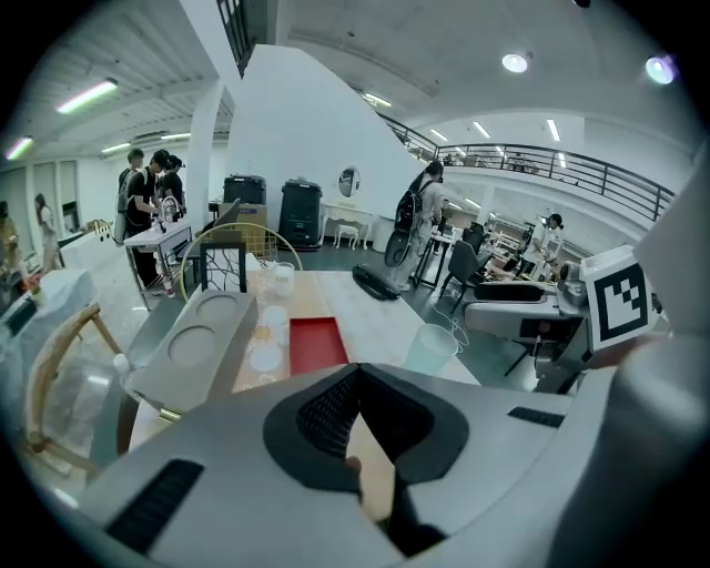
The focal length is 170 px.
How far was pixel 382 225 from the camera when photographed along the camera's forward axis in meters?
3.239

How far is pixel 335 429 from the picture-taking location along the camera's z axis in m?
0.075

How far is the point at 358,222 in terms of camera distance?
10.038ft

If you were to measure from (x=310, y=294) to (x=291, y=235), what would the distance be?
217.1cm

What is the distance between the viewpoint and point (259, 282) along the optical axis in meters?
0.458

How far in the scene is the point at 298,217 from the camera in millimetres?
2251

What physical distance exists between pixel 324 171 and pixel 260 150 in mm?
1105

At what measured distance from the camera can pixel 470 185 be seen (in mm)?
3799

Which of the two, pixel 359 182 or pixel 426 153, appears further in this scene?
pixel 426 153

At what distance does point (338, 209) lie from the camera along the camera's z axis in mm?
2792

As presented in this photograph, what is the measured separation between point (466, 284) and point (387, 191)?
2.563m

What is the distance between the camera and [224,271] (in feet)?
1.095

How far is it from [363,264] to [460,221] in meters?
5.064

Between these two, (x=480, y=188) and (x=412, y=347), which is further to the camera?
(x=480, y=188)

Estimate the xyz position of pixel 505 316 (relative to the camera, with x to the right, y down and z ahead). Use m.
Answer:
(0.131, 0.030, 0.118)

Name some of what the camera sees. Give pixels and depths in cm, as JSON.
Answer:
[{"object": "tray", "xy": [316, 345], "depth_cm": 31.4}]

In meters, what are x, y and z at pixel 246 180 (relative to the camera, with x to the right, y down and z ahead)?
(-1.396, -1.307, 1.715)

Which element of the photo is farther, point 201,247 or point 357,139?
point 357,139
